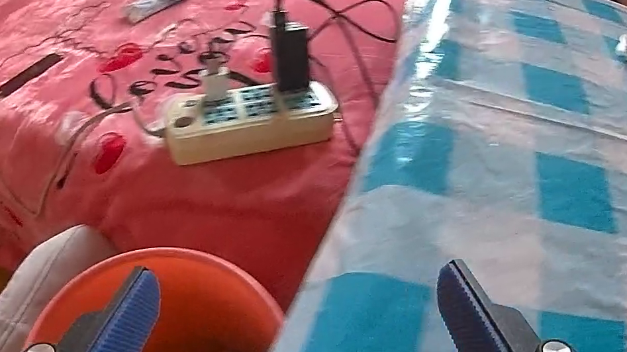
est. length of the power strip: 6.5in
the orange bin near (212, 306) distance from the power strip near (257, 118): 6.9in
